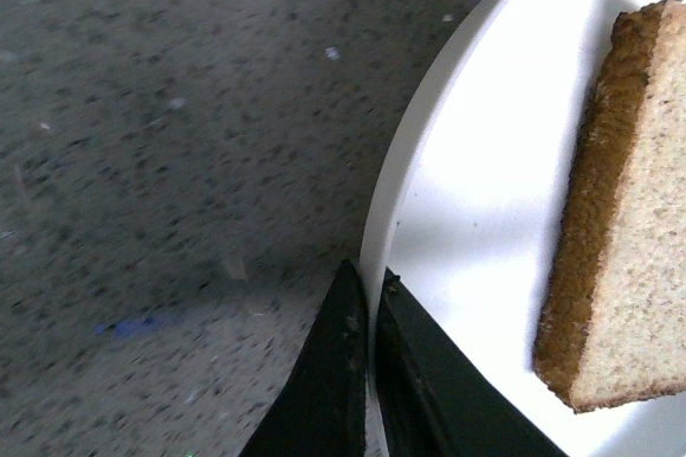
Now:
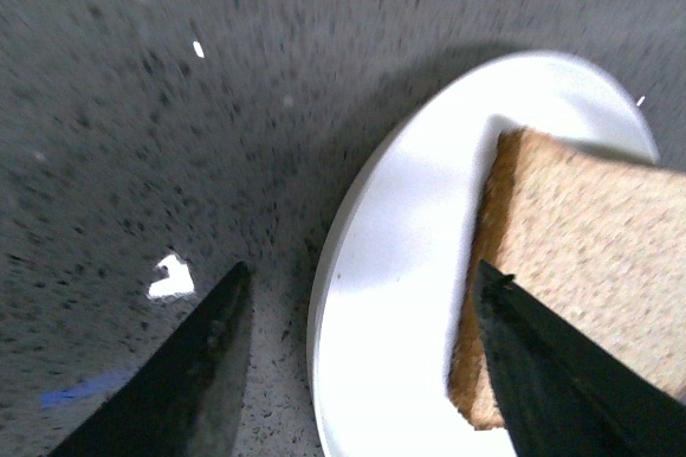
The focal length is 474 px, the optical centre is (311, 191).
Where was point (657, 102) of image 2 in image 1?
out of view
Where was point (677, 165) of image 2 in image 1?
out of view
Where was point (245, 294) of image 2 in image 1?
on the gripper
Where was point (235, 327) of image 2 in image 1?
on the gripper
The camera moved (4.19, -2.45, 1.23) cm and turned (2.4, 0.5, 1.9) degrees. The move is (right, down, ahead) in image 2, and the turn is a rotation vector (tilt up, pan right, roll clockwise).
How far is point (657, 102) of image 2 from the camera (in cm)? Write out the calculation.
In image 1: out of view, so can't triangulate
Depth by eye: about 23.3 cm
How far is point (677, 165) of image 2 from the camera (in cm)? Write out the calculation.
In image 1: out of view, so can't triangulate
Depth by eye: about 24.7 cm
